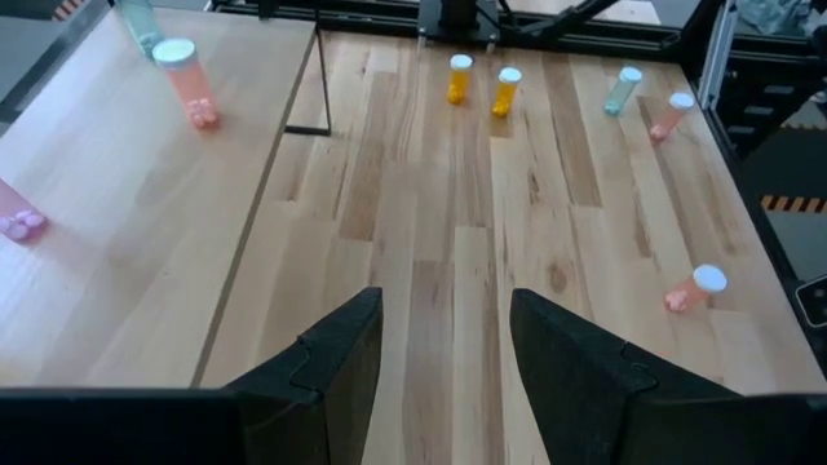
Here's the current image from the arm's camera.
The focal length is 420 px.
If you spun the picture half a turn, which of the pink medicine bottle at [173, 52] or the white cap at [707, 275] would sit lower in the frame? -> The pink medicine bottle
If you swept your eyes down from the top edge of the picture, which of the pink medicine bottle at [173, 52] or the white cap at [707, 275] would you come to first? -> The pink medicine bottle
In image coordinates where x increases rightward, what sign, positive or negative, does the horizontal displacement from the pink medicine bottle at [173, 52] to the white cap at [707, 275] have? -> Positive
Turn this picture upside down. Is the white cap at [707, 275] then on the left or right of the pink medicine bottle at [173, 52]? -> Left
